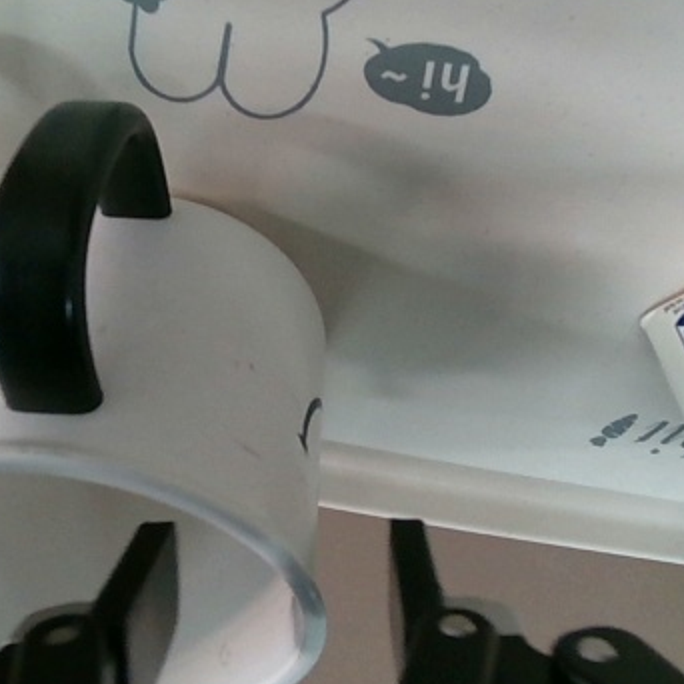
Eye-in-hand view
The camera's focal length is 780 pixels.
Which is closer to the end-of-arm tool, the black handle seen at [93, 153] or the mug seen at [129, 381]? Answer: the mug
